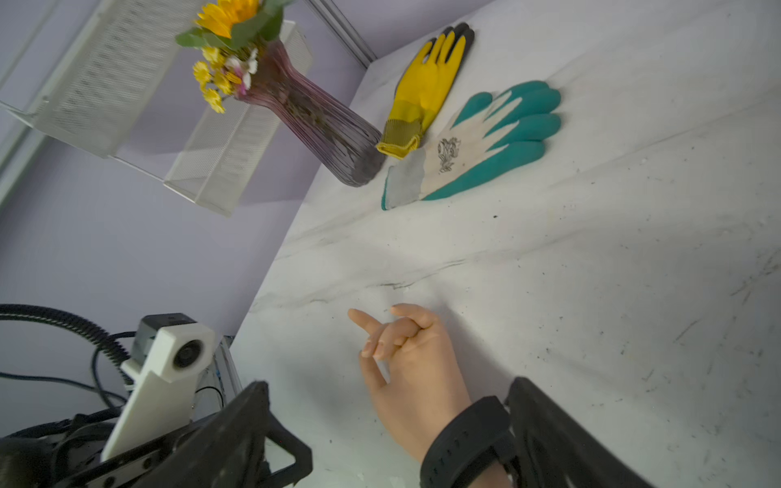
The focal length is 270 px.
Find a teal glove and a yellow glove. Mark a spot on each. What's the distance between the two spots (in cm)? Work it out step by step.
Teal glove: at (489, 139), depth ≈ 29.0 cm
Yellow glove: at (427, 80), depth ≈ 42.7 cm
Offset in the image plane ≈ 14.0 cm
Depth offset = 42.7 - 29.0 = 13.7 cm
Straight-line distance = √(offset in the image plane² + depth offset²) = √(14.0² + 13.7²) = 19.6 cm
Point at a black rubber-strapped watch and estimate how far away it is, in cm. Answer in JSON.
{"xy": [476, 441], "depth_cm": 15.5}
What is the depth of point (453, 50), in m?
0.41
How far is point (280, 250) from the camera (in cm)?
60.6
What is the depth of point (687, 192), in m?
0.18
